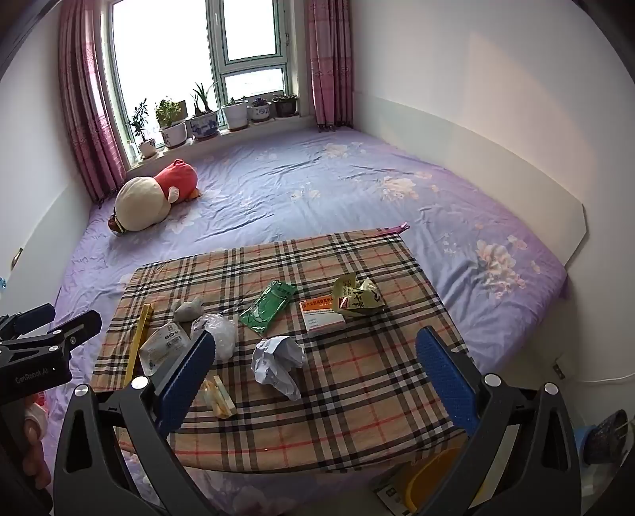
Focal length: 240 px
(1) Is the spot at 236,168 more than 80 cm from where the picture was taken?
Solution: yep
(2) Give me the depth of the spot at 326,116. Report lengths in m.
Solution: 1.652 m
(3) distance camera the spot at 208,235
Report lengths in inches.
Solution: 36.1 in
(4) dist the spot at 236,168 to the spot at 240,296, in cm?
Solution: 124.4 cm
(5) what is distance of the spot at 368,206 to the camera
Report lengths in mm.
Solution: 995 mm
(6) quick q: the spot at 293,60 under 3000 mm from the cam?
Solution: yep
